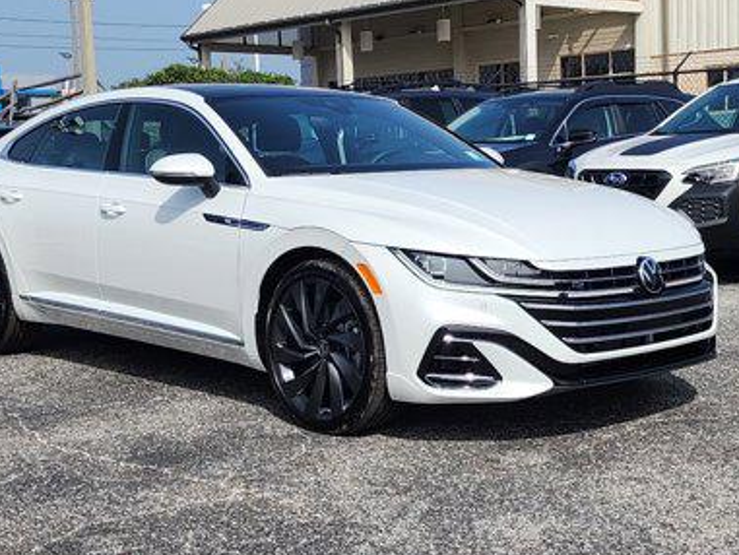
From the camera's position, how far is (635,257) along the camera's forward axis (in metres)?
5.23

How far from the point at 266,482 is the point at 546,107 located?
27.9 feet

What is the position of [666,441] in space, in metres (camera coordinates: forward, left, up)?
(5.16, -1.20, -0.66)

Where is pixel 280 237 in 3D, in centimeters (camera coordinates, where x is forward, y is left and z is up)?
(551, 39, 17)

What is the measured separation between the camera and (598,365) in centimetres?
510

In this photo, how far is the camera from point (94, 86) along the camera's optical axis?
2135 centimetres

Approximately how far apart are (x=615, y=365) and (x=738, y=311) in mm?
3668

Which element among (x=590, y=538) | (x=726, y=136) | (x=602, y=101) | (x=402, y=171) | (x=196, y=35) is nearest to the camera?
(x=590, y=538)

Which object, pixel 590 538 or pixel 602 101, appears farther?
pixel 602 101

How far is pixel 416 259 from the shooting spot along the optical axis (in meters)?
5.06

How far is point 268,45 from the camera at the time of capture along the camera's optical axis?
3635cm

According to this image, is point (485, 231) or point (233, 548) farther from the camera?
point (485, 231)

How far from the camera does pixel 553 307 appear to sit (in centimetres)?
498

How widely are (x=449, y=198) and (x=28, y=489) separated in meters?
2.08

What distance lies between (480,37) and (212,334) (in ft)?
92.4

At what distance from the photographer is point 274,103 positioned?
643cm

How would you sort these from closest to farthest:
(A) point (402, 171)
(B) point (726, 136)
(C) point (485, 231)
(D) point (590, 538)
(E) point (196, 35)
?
1. (D) point (590, 538)
2. (C) point (485, 231)
3. (A) point (402, 171)
4. (B) point (726, 136)
5. (E) point (196, 35)

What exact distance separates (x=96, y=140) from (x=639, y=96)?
305 inches

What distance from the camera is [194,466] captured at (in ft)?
16.3

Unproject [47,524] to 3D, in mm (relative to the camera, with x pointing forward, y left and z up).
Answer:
(4300, 1091, -838)

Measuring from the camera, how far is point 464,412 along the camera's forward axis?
5.67m

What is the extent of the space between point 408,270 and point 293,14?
1099 inches

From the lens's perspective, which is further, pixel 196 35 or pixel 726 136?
pixel 196 35
